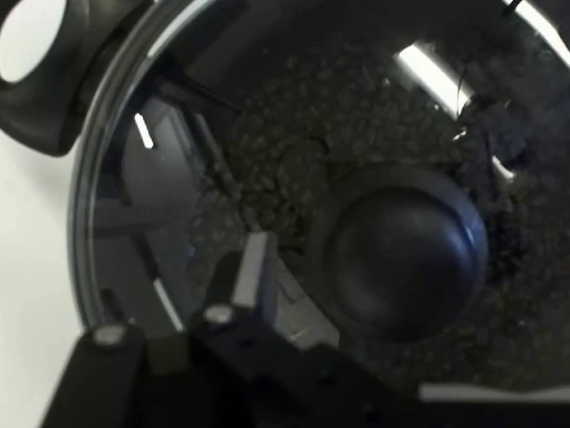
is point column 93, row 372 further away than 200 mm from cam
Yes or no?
No.

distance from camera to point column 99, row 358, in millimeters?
105 mm.

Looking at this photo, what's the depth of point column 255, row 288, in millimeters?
128 mm.

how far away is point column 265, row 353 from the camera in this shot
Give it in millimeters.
105 mm.

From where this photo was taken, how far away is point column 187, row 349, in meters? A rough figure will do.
0.12 m.

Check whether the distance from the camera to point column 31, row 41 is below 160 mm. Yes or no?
No.

